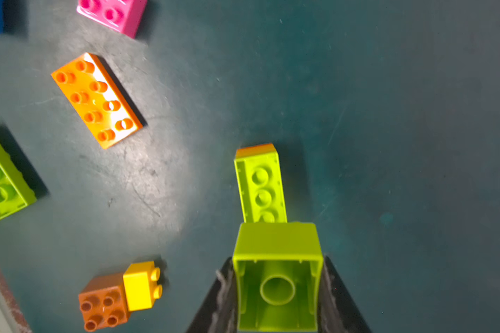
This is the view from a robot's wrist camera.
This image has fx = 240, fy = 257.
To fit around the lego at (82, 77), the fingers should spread 3 cm.
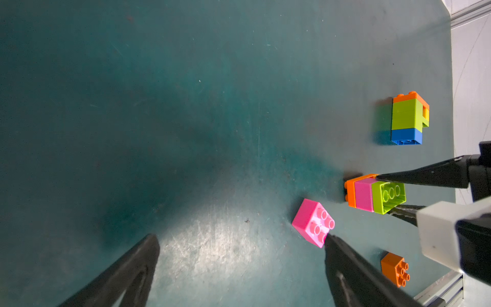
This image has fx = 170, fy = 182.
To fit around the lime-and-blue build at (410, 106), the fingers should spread 6 cm.
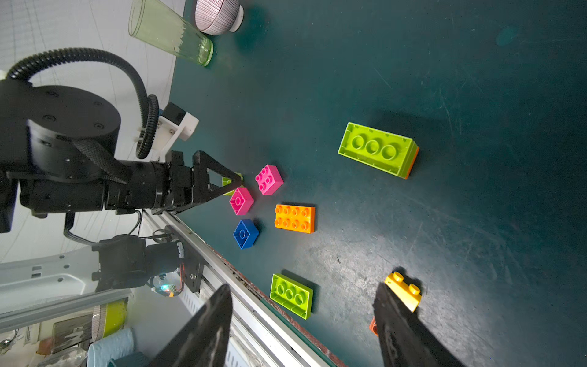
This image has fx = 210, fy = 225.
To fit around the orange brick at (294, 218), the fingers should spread 3 cm.
